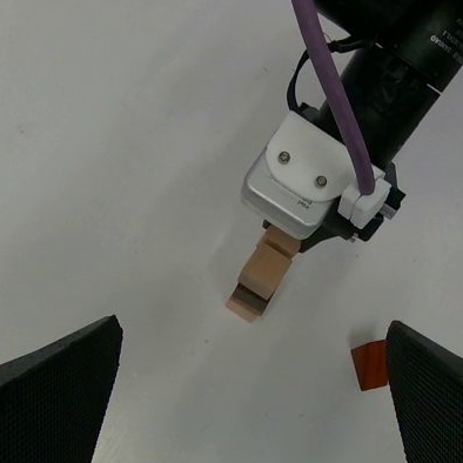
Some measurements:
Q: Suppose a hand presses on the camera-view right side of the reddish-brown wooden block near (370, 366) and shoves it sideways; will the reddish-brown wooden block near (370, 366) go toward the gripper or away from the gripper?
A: toward the gripper
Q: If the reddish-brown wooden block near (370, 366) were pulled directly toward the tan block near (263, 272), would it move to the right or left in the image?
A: left
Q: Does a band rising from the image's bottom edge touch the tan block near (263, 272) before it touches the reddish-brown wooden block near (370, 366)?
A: no
